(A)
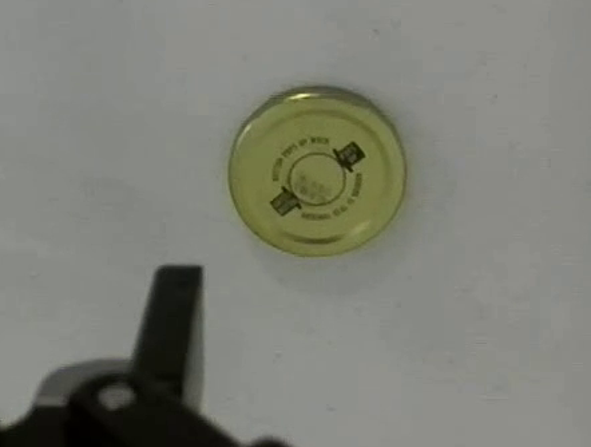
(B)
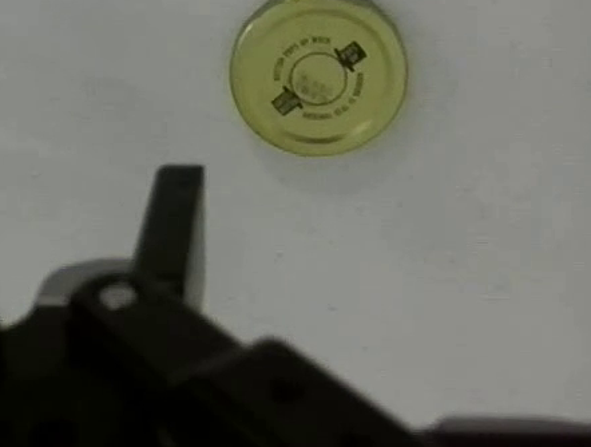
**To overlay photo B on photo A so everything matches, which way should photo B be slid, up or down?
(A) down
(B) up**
A

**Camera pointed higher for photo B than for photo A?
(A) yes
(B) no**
B

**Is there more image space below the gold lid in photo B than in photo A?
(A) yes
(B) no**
A

